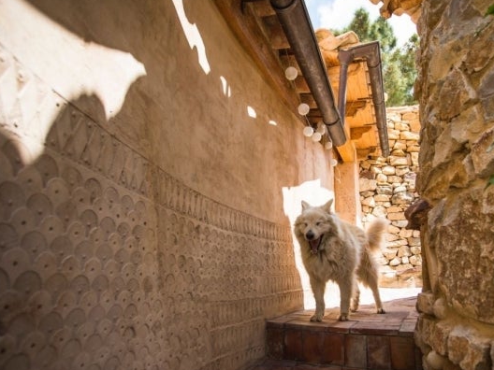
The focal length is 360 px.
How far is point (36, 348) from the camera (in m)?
1.04
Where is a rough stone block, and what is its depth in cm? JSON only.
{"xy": [479, 257], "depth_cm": 113.7}
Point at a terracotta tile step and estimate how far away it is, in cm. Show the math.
Location: (351, 338)
Edges: (267, 338), (413, 336)
Span in pixels = sqrt((413 - 267)^2 + (338 - 336)^2) = 146 px
Physical span: about 84.9 cm
Depth = focal length * physical span / span in pixels = 360 * 84.9 / 146 = 209.3 cm
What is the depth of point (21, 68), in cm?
102.5
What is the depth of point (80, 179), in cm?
116.0
